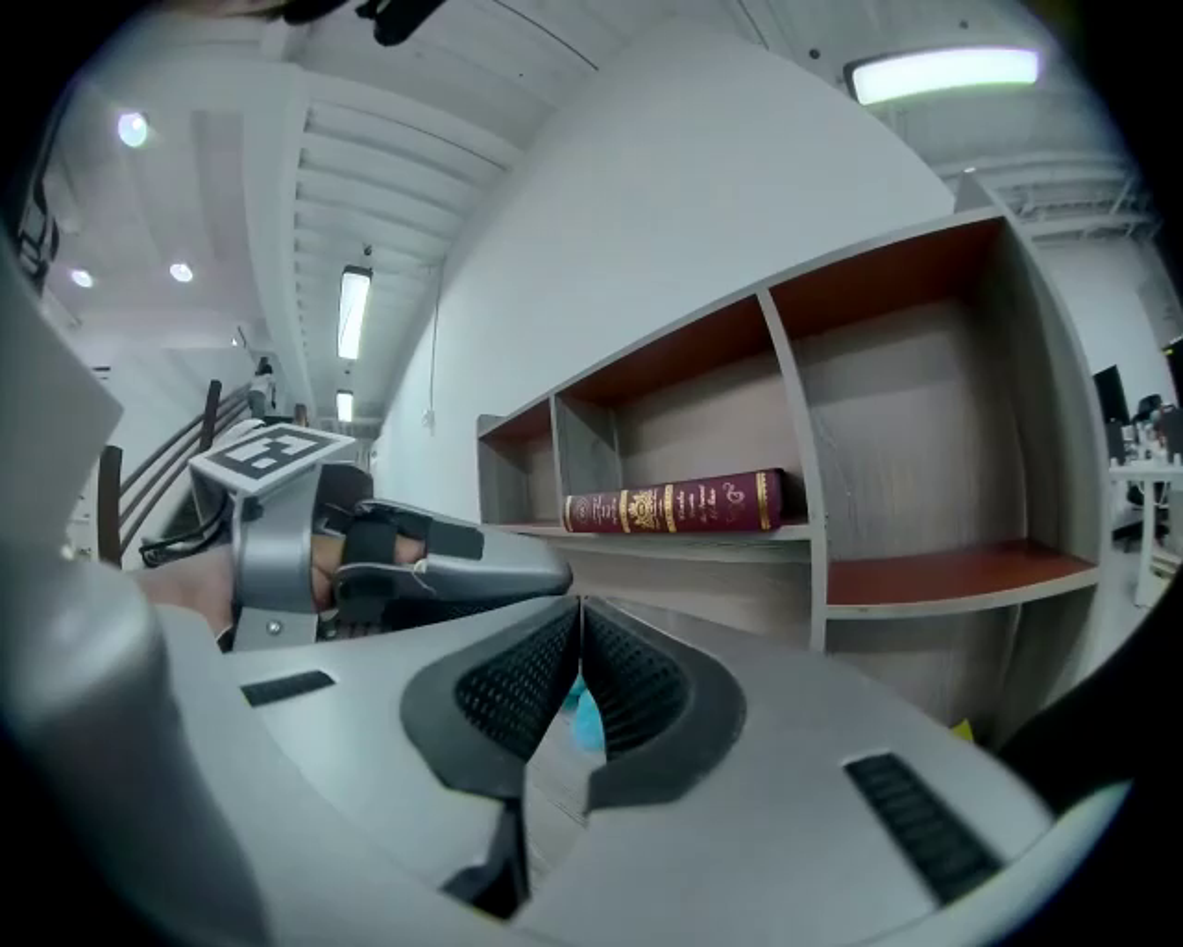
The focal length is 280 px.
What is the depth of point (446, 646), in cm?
6.2
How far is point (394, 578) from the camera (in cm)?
8.2
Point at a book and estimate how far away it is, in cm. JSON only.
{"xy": [736, 502], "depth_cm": 19.6}
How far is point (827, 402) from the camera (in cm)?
26.1
